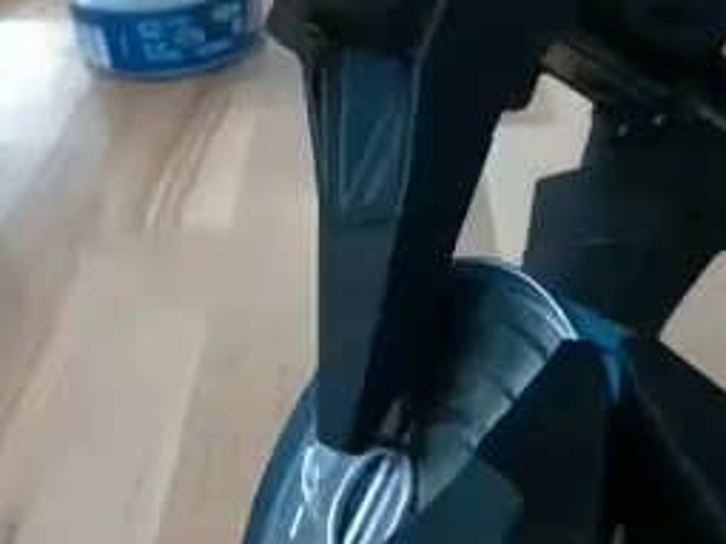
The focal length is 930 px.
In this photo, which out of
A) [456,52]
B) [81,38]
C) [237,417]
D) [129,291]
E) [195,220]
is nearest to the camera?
[456,52]

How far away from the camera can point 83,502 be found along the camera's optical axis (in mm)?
231

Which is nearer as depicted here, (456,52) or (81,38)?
(456,52)

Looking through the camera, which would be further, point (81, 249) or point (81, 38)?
point (81, 38)

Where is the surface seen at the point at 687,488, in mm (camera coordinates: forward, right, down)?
(69, 25, 17)

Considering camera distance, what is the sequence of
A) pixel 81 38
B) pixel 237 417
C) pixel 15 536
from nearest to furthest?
pixel 15 536
pixel 237 417
pixel 81 38

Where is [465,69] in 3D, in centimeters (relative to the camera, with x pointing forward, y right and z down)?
(13.4, 1.5, -3.0)

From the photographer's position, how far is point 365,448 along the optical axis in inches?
5.35

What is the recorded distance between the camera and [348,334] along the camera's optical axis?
0.136m

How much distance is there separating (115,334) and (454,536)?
0.231 meters

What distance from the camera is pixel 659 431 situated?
77 mm

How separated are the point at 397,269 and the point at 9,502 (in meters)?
0.143

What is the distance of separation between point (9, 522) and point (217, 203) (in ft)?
0.442

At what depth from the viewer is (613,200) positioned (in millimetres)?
174

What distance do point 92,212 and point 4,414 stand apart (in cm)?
9.7

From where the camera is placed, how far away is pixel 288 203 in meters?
0.329

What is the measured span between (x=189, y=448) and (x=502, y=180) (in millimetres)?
147

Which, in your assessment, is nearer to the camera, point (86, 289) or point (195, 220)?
point (86, 289)

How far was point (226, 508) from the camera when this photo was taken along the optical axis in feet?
0.736

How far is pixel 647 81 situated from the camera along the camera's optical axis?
16.4cm

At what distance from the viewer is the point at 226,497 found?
0.744 feet

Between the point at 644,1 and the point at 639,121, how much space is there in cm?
3.1

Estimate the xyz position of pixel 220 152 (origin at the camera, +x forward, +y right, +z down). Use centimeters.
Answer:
(36.4, -5.2, -4.6)
